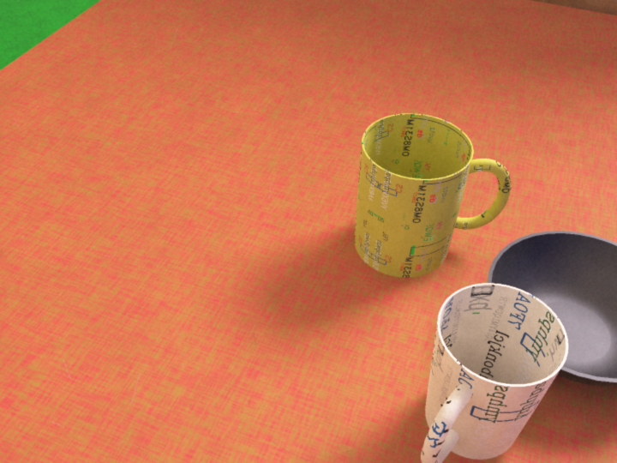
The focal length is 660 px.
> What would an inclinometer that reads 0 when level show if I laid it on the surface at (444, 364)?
87°
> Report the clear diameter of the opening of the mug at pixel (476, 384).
0.074 m
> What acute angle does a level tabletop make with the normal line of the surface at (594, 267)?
39°
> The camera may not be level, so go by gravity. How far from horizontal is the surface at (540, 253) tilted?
59°
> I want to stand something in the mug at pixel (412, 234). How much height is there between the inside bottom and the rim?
0.103 m
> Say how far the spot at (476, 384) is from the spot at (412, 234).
0.165 m
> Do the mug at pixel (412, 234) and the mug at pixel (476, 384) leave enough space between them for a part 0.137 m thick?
no
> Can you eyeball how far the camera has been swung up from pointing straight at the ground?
46°
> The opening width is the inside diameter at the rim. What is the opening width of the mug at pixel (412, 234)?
0.083 m
